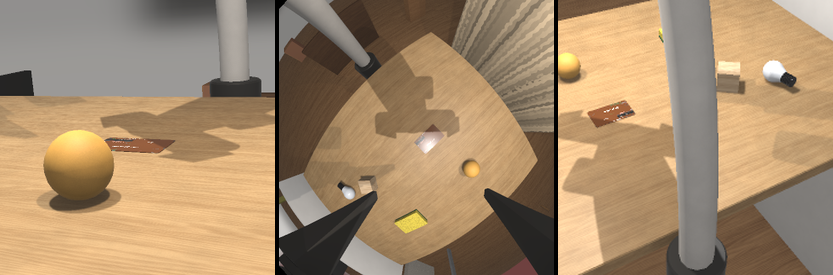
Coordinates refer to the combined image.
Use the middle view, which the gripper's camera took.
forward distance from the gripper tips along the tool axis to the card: 289 millimetres.
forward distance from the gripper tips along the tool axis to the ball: 241 millimetres.
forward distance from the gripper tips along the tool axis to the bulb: 242 millimetres.
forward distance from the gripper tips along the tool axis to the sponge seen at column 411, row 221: 268 millimetres.
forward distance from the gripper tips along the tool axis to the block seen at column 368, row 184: 238 millimetres.
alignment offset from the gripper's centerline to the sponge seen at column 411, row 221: 70 millimetres left and 266 millimetres down.
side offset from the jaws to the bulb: 308 millimetres left.
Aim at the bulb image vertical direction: Down.
